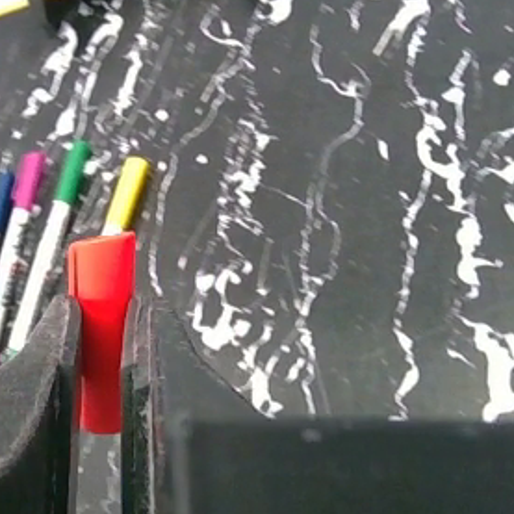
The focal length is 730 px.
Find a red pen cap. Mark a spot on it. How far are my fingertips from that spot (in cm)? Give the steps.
Where the fingertips would meet: pixel (111, 310), depth ≈ 14.9 cm
Red pen cap: pixel (99, 262), depth ≈ 14.0 cm
Ahead = object depth - fingertip depth = 14.0 - 14.9 = -0.9 cm
Right of the fingertips ≈ -0.2 cm
Down from the fingertips ≈ -1.0 cm
Distance = √(ahead² + right² + down²) = √((-0.9)² + (-0.2)² + (-1.0)²) = 1.4 cm
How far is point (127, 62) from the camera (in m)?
0.476
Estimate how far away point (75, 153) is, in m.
0.453
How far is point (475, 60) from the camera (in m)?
0.335
